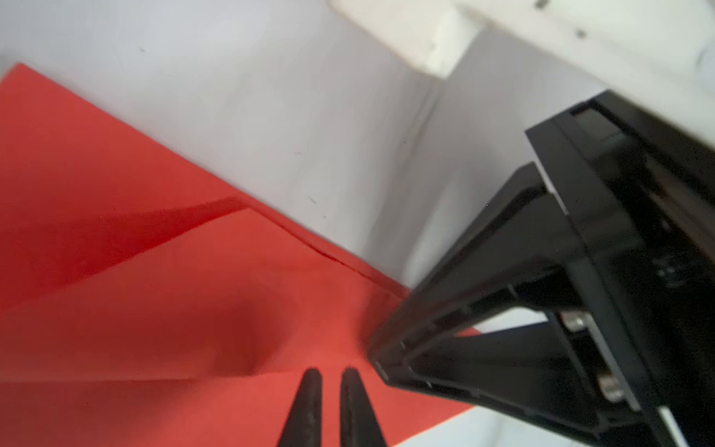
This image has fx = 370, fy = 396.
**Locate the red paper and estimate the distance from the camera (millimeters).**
[129, 408], 111 millimetres

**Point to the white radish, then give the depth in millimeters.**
I don't see a white radish.

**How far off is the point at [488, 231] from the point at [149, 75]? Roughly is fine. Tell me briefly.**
That's roughly 106 millimetres.

